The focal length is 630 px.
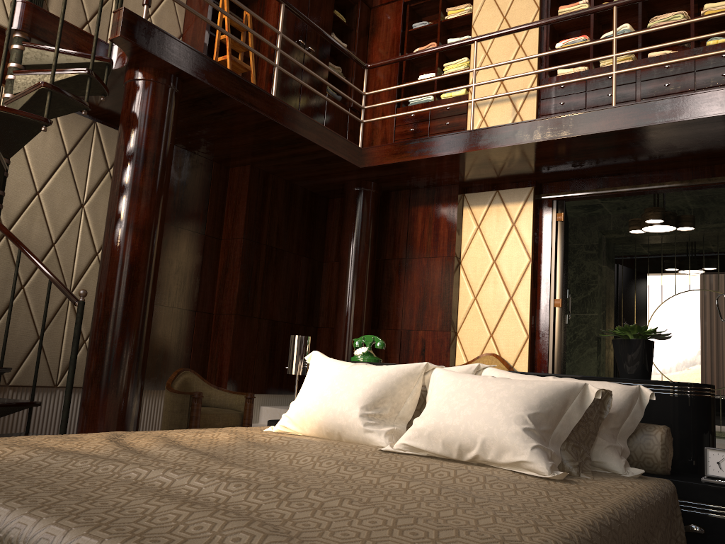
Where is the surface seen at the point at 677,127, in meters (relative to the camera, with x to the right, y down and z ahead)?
(1.90, -0.87, 3.79)

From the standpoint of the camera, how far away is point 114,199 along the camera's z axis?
3422mm

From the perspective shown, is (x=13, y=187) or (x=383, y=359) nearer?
(x=13, y=187)

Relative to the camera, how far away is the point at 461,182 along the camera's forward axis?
515 centimetres

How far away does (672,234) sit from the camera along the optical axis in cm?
591

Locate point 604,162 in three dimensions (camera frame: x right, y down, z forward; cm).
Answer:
(172, -78, 446)

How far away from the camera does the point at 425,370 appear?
6.80 feet

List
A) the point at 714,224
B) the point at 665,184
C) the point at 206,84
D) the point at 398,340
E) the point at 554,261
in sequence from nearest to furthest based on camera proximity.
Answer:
the point at 206,84 < the point at 665,184 < the point at 554,261 < the point at 398,340 < the point at 714,224

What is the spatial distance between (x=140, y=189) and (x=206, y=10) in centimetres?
202

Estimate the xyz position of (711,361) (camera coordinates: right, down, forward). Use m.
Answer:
(3.17, 0.82, 5.72)

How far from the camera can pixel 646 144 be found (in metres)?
4.08

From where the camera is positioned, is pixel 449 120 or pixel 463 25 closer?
pixel 449 120

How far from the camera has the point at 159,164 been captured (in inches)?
138

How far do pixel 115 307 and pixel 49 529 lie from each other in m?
2.60

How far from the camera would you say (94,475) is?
3.97 feet

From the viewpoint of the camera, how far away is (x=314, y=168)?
16.7 ft

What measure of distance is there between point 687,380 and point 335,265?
134 inches

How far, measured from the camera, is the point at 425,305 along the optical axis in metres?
5.17

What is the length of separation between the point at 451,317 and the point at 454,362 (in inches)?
14.2

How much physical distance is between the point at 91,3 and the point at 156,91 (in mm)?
1248

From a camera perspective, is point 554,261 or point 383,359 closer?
point 554,261

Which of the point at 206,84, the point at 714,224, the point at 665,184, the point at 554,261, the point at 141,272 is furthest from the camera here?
the point at 714,224

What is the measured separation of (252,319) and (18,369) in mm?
1761
